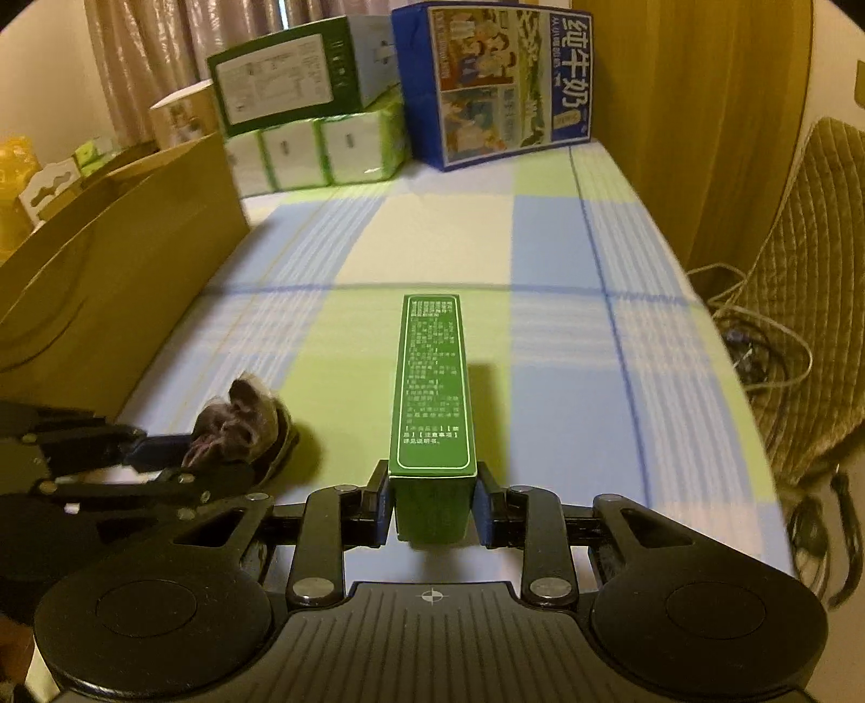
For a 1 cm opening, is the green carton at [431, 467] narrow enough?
no

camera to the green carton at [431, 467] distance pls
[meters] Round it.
0.12 m

